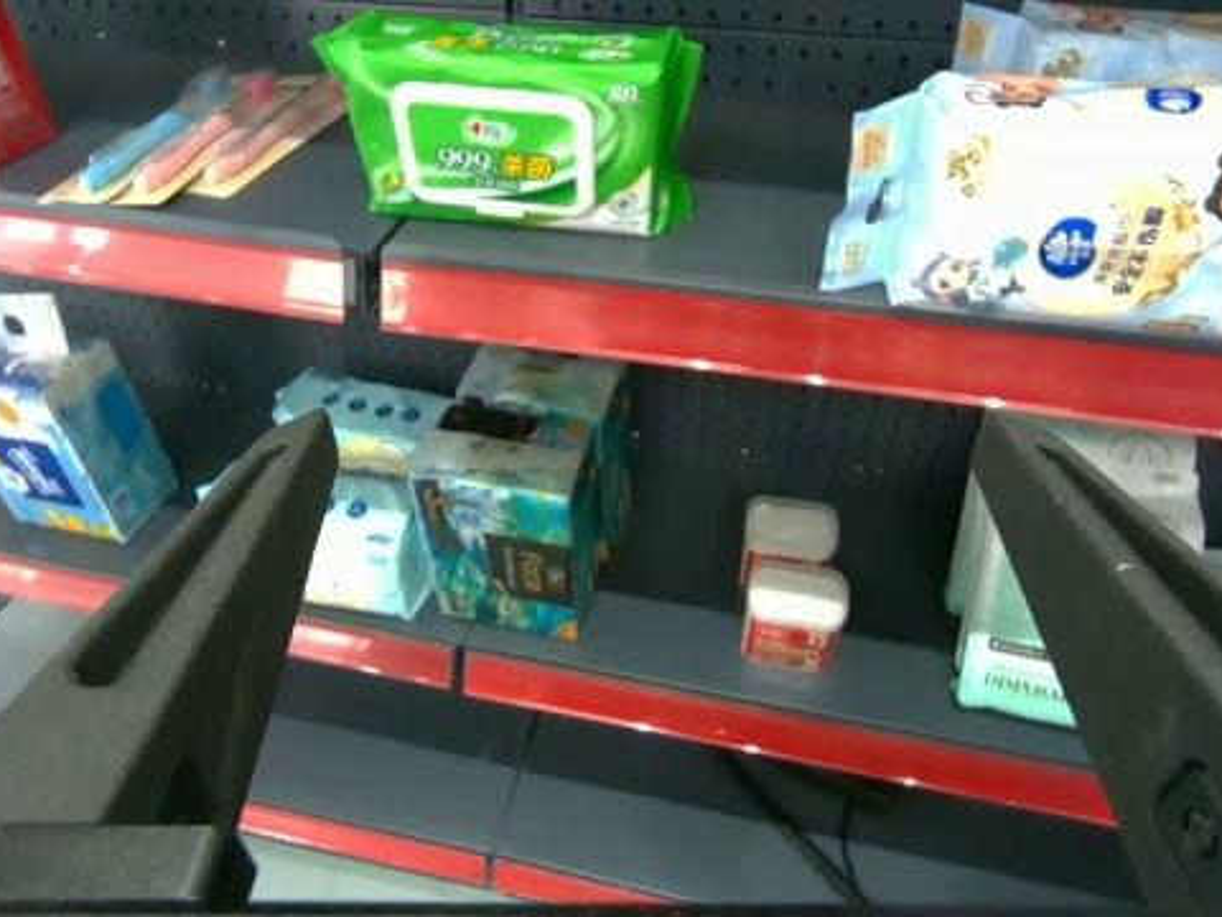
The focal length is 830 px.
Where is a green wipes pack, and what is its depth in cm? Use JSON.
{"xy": [515, 118], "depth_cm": 44.6}
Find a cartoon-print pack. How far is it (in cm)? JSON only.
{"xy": [1167, 207], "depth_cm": 38.1}
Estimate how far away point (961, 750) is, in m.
0.674
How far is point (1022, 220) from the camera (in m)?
0.390
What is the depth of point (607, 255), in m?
0.473
